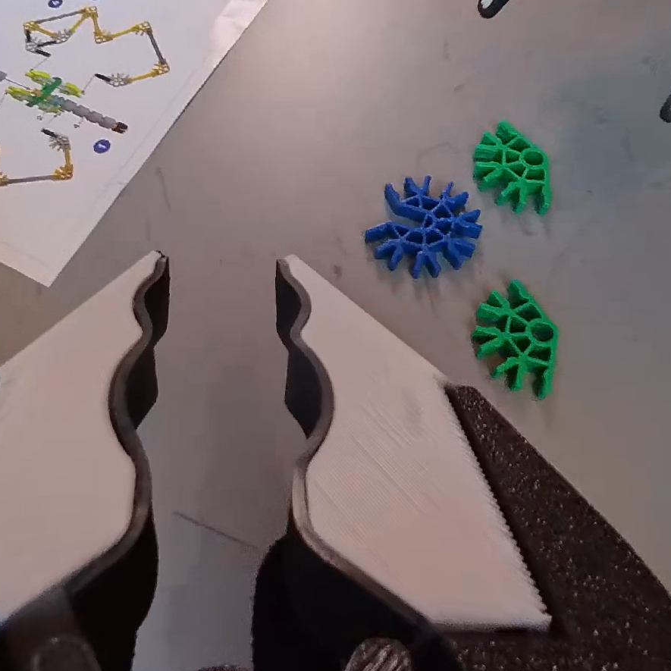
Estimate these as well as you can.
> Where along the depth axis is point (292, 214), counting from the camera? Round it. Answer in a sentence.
Measured from the camera, point (292, 214) is 9 inches away.
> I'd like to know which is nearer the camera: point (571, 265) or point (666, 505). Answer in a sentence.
Comparing point (571, 265) and point (666, 505), the smaller distance from the camera belongs to point (666, 505).
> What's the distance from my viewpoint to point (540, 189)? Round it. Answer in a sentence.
Looking through the camera, point (540, 189) is about 9 inches away.
